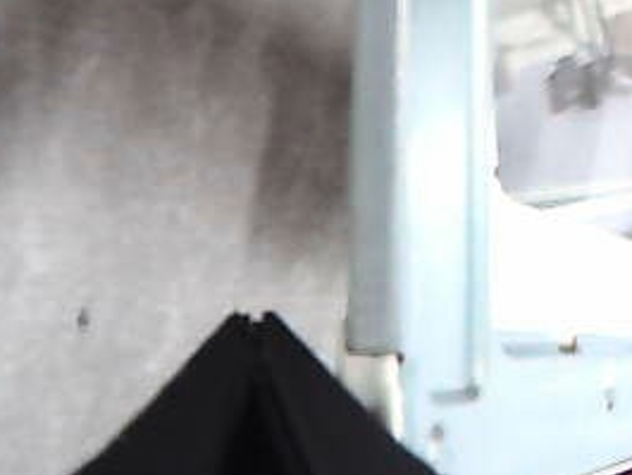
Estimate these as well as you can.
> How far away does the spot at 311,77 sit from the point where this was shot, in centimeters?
It's 23.8 centimeters away.
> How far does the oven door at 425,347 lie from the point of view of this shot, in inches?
Around 5.4 inches.
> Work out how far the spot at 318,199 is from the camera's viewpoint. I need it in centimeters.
25.1 centimeters or so.
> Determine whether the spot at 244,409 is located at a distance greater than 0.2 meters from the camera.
no
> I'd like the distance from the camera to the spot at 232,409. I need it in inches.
Estimated at 4.2 inches.
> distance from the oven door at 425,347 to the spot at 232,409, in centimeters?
The distance is about 3.8 centimeters.
